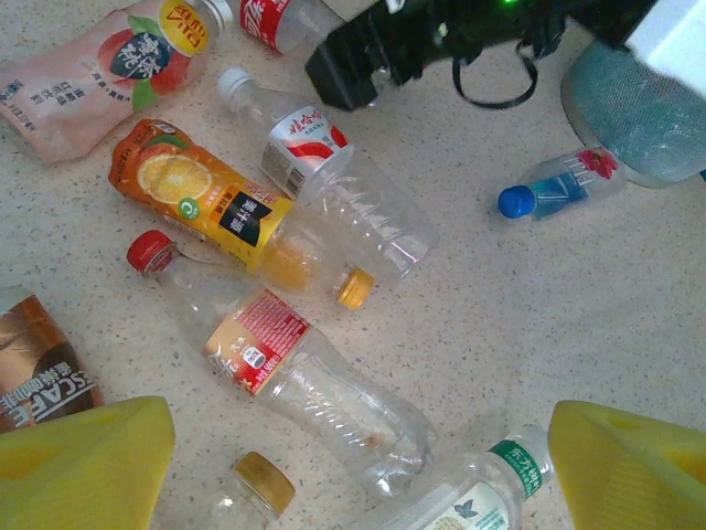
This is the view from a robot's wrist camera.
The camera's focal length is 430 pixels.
Q: Turn this picture upside down. Is the brown coffee bottle @ (39, 370) then on the right or left of the small blue-capped bottle @ (552, 190)?
A: right
Q: If the small blue-capped bottle @ (552, 190) is struck on the side facing away from the brown coffee bottle @ (39, 370), which way does it get knocked from the camera's view, left or right?
A: left
Q: Would it be wrong to deny that the pink peach pouch @ (99, 66) is to the right of the orange juice bottle @ (221, 210), from the camera's perspective?
A: no
Q: In the camera's view, which way would the orange juice bottle @ (221, 210) need to slide to line up with the pink peach pouch @ (99, 66): right or left?
A: left
Q: Suppose a depth sensor read the brown coffee bottle @ (39, 370) as exactly as far away as the small blue-capped bottle @ (552, 190), and the reading for the small blue-capped bottle @ (552, 190) was accurate. Was the reading for the brown coffee bottle @ (39, 370) too low or too high?
A: too high
